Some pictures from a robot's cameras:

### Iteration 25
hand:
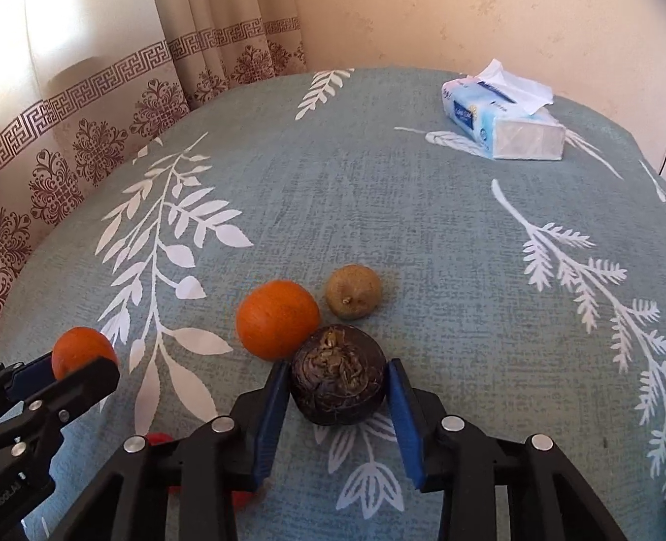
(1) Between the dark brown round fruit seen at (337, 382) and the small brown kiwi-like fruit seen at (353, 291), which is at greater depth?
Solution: the small brown kiwi-like fruit
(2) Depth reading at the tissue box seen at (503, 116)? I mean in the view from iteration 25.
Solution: 0.208 m

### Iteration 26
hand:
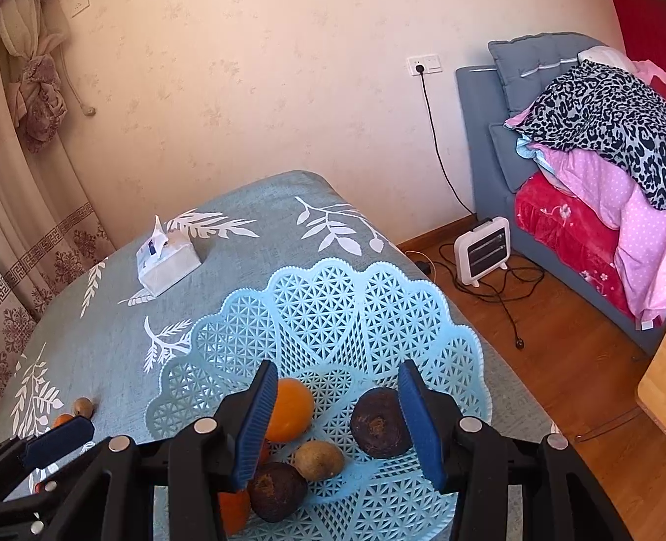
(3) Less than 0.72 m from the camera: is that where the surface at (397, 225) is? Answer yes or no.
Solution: no

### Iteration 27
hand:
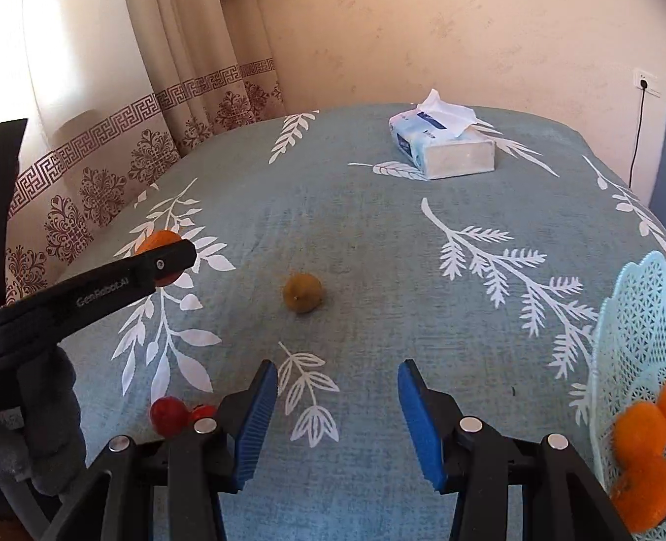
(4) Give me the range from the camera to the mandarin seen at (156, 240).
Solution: 0.174 m
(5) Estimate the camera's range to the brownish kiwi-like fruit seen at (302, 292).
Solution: 0.205 m
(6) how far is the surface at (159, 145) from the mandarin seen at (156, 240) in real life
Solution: 0.504 m

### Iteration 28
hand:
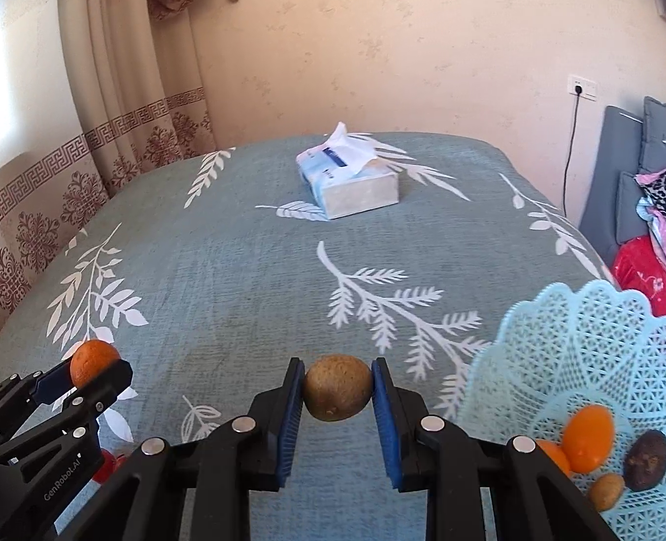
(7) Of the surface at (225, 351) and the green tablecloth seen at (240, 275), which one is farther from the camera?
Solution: the green tablecloth seen at (240, 275)
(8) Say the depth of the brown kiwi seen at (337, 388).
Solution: 0.103 m
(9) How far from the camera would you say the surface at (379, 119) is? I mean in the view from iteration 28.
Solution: 1.003 m
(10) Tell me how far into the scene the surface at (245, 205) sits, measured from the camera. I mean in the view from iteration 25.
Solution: 0.234 m
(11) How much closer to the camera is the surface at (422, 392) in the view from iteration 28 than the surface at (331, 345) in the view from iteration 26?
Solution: 0.043 m
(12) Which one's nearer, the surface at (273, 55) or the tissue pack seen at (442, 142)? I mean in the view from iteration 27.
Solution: the tissue pack seen at (442, 142)
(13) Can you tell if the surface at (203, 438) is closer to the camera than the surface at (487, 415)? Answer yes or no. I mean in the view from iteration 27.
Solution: yes
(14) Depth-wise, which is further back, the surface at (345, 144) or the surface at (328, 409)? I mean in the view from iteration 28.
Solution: the surface at (345, 144)
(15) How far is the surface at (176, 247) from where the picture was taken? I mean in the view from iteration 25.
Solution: 0.216 m
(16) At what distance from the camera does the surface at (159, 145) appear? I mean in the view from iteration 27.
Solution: 0.532 m
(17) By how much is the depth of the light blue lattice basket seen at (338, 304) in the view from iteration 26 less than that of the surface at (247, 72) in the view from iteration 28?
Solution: 0.673 m
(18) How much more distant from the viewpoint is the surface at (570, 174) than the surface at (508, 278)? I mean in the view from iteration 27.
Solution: 0.088 m
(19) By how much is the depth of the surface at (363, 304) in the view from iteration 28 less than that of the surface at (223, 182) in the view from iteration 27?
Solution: 0.168 m
